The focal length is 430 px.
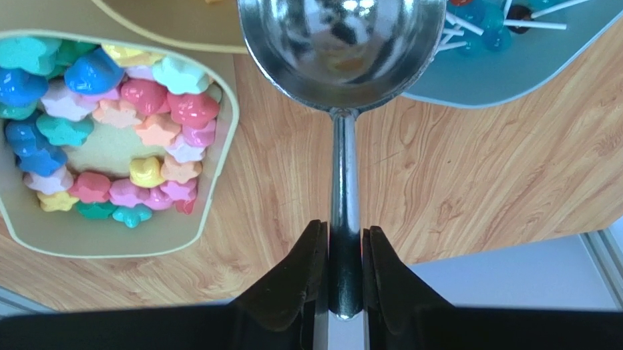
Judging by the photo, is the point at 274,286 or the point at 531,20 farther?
the point at 531,20

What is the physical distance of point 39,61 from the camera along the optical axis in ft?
0.533

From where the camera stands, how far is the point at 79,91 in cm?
18.3

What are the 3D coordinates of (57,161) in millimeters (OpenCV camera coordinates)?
(-137, -7, 245)

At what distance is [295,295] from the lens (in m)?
0.081

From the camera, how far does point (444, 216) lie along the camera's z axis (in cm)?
44.6

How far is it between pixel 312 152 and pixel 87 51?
0.161 m

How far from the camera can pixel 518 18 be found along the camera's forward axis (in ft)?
0.676

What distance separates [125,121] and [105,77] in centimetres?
4.4

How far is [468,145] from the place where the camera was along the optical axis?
0.331 metres

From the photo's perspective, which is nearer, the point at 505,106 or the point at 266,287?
the point at 266,287

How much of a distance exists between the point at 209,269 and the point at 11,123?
27.8 cm

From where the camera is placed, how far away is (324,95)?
0.124m

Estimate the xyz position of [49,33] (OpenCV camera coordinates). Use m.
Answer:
(-0.084, -0.046, 0.146)

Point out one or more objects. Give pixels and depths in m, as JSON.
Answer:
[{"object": "metal scoop", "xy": [334, 7], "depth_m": 0.121}, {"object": "blue-grey tray", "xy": [570, 47], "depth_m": 0.193}]

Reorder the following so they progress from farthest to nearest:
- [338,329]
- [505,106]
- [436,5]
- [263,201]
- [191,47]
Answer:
[338,329] > [263,201] > [505,106] > [191,47] > [436,5]

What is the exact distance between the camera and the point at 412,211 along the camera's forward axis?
0.423 meters

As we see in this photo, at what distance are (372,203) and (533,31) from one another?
21.7 centimetres
